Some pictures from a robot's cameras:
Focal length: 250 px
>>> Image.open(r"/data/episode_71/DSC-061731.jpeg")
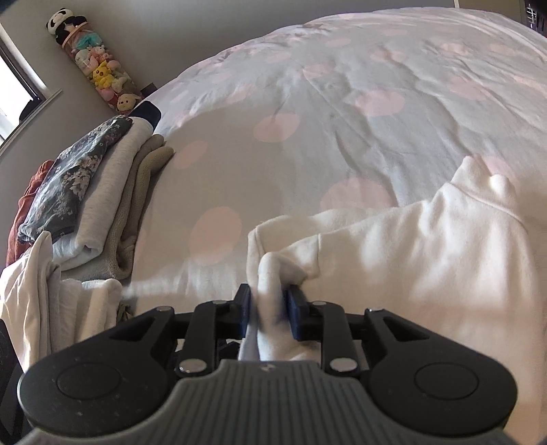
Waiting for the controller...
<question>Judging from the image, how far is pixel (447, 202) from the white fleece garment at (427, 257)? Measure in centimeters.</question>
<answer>Approximately 4.7 cm</answer>
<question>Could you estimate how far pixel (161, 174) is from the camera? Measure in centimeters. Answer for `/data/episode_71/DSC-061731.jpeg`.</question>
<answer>Approximately 39.5 cm</answer>
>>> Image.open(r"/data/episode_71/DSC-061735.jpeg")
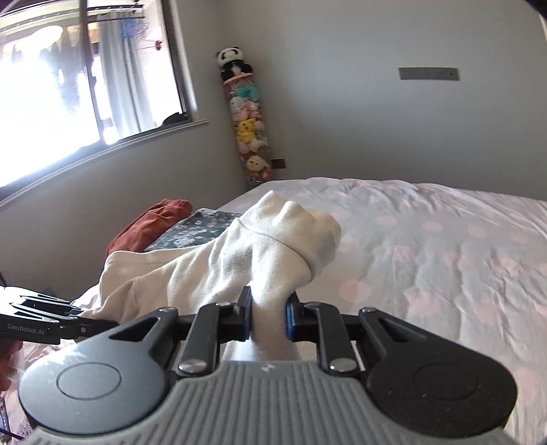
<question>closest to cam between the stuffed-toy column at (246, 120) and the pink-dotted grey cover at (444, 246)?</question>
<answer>The pink-dotted grey cover</answer>
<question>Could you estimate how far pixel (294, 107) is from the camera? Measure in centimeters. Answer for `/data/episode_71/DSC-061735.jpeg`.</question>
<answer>Approximately 188.2 cm</answer>
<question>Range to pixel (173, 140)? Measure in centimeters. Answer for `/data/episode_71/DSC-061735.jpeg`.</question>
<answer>Approximately 169.3 cm</answer>
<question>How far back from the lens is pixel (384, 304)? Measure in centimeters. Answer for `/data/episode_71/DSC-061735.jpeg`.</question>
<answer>Approximately 45.6 cm</answer>
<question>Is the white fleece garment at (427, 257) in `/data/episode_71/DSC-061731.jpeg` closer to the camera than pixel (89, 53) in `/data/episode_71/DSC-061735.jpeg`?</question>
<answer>Yes</answer>
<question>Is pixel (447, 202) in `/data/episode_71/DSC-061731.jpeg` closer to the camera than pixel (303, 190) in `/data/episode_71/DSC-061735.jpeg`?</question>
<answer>Yes</answer>
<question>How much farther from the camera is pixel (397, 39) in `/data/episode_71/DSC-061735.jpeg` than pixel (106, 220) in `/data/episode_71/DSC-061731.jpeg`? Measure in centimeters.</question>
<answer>90.9 cm</answer>
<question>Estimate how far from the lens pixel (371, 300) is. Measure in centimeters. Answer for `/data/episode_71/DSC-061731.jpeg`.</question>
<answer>Approximately 14.6 cm</answer>
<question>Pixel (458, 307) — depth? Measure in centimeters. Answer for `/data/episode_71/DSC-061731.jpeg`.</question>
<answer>Approximately 11.5 cm</answer>
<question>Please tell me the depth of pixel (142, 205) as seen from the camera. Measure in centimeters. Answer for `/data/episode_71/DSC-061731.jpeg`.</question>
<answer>Approximately 35.9 cm</answer>
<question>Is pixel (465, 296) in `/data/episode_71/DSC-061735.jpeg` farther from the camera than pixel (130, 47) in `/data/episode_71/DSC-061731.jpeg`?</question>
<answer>No</answer>
